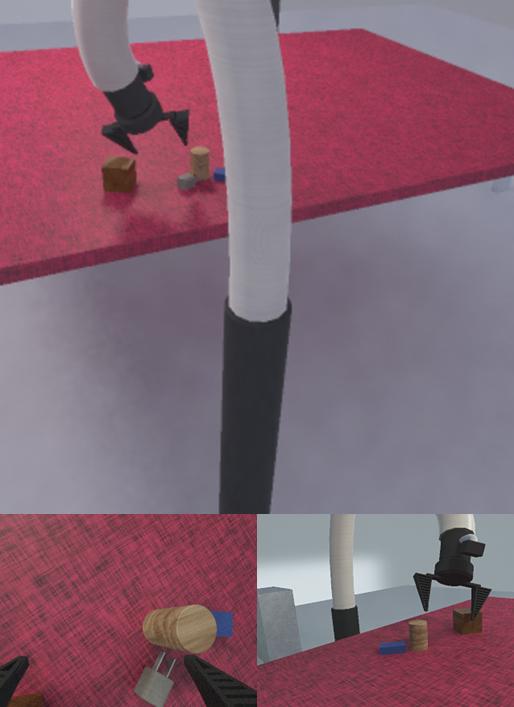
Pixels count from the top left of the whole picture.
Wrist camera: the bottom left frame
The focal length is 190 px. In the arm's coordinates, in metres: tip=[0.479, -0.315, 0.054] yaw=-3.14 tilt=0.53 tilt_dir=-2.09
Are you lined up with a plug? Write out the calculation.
Plug: pixel (155, 683)
Where the gripper would land: (89, 648)
Offset right in the picture ≈ 0.051 m
Offset up in the picture ≈ -0.028 m
Picture right, in the arm's axes = (cos(yaw), sin(yaw)) = (cos(-3.14), sin(-3.14)) = (-1.000, -0.002)
Picture up, in the arm's axes = (-sin(yaw), cos(yaw)) = (0.002, -1.000)
Move = offset right × picture right + offset up × picture up = 0.051 × (-1.000, -0.002) + (-0.028) × (0.002, -1.000) = (-0.051, 0.028) m
Target = tip + move = (0.479, -0.315) + (-0.051, 0.028) = (0.428, -0.287) m
Length of the move = √((-0.051)² + 0.028²) = 0.058 m
Lined up (within 0.02 m)? 0.058 ≥ 0.02, so no
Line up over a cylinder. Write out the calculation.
Cylinder: pixel (181, 628)
Where the gripper would land: (89, 648)
Offset right in the picture ≈ 0.055 m
Offset up in the picture ≈ 0.018 m
Picture right, in the arm's axes = (cos(yaw), sin(yaw)) = (cos(-3.14), sin(-3.14)) = (-1.000, -0.002)
Picture up, in the arm's axes = (-sin(yaw), cos(yaw)) = (0.002, -1.000)
Move = offset right × picture right + offset up × picture up = 0.055 × (-1.000, -0.002) + 0.018 × (0.002, -1.000) = (-0.055, -0.018) m
Target = tip + move = (0.479, -0.315) + (-0.055, -0.018) = (0.424, -0.333) m
Length of the move = √((-0.055)² + (-0.018)²) = 0.058 m
Lined up before moving (within 0.02 m)? 0.058 ≥ 0.02, so no
